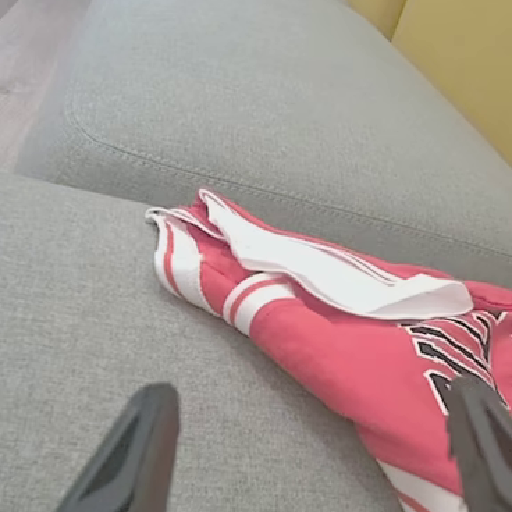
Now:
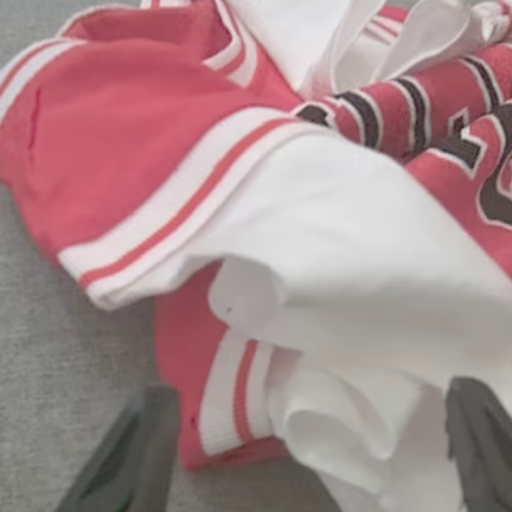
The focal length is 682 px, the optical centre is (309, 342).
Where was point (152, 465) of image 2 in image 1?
on the gripper
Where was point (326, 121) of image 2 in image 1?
hidden
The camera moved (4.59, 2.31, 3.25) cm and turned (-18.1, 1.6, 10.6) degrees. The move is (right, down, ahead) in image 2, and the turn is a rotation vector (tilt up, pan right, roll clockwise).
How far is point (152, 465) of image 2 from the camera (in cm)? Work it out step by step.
In image 1: it moves with the camera, so can't triangulate
Depth ≈ 8.8 cm
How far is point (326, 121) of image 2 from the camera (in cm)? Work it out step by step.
In image 1: hidden, so can't triangulate
Depth ≈ 19.4 cm
